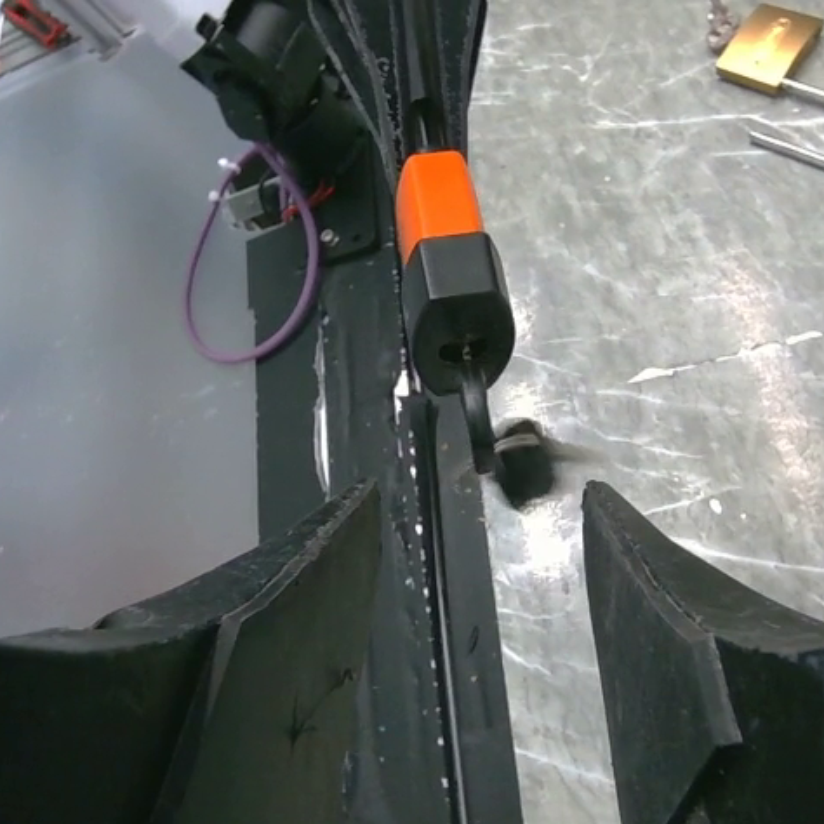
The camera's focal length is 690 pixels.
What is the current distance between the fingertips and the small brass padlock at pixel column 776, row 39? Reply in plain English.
Straight-line range from the fingertips to the small brass padlock at pixel column 776, row 39: 17.0 inches.
